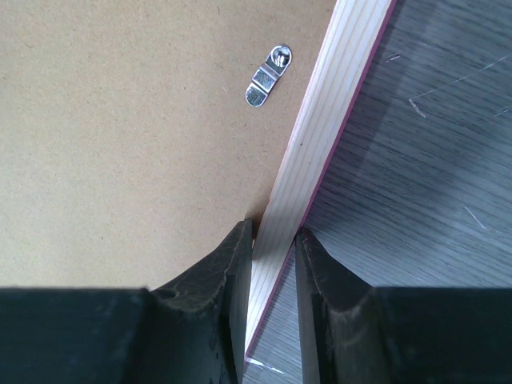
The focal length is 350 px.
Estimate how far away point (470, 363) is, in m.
0.030
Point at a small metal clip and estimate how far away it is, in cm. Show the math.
Position in the image: (270, 71)
Opposite edges: (249, 103), (287, 46)
Span in pixels = √((287 - 249)² + (103 - 46)²) = 69 px
Physical span ≈ 2.6 cm
Distance from the camera = focal length × physical span / span in pixels = 350 × 2.6 / 69 = 13.2 cm
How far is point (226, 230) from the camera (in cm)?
16.7
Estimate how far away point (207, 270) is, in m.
0.093
